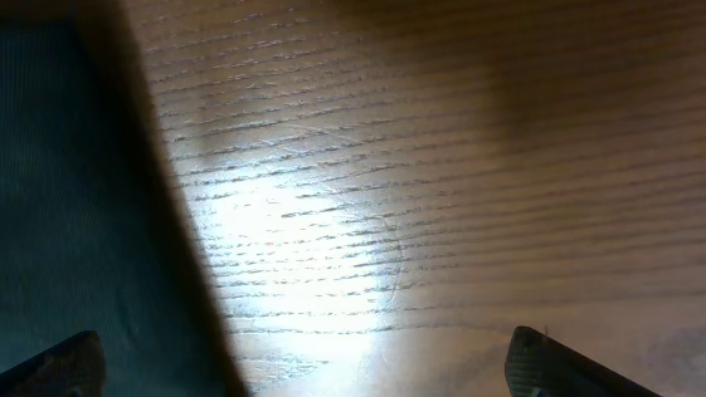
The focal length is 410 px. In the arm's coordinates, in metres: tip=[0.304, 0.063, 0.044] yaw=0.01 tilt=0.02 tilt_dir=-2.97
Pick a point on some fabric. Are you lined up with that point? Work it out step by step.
Fabric: pixel (33, 263)
Where the gripper would land: (306, 243)
Error right in the picture: about -0.094 m
Error up in the picture: about -0.003 m
Picture right, in the arm's axes = (cos(yaw), sin(yaw)) = (cos(0.01), sin(0.01)) = (1.000, 0.010)
Picture up, in the arm's axes = (-sin(yaw), cos(yaw)) = (-0.010, 1.000)
Move = error right * picture right + error up * picture up = -0.094 * (1.000, 0.010) + (-0.003) * (-0.010, 1.000) = (-0.094, -0.004) m
Goal = tip + move = (0.304, 0.063) + (-0.094, -0.004) = (0.210, 0.059) m
Length of the move = sqrt((-0.094)^2 + (-0.004)^2) = 0.094 m
Lined up (within 0.02 m)? 0.094 >= 0.02, so no
